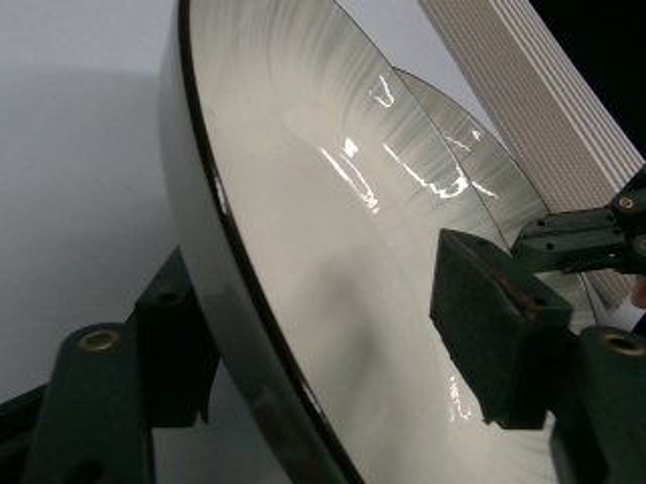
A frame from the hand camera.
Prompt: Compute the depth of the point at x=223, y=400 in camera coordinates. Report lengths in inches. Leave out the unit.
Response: 5.2

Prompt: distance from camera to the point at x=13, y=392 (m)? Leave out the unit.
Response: 0.103

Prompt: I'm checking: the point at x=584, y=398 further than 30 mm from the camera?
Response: Yes.

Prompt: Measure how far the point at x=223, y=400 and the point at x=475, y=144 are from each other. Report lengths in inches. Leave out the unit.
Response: 6.8

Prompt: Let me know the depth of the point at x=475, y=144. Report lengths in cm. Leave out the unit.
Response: 22.7

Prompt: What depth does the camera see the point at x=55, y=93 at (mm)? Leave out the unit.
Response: 145

